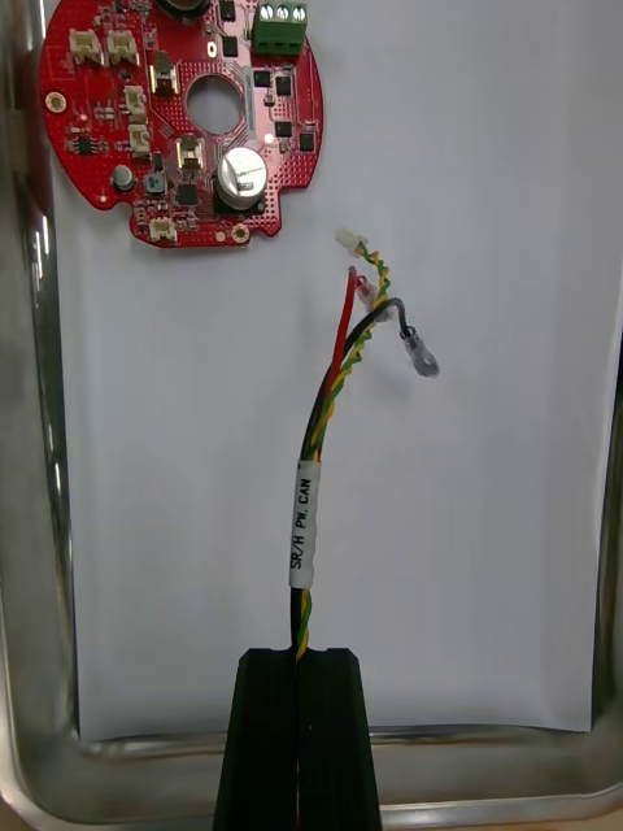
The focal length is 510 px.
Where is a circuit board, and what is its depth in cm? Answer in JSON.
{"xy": [113, 96], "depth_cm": 16.5}
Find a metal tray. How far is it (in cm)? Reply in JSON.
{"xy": [44, 766], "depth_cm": 18.6}
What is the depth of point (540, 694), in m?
0.22
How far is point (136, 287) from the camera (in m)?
0.18
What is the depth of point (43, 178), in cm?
17.7
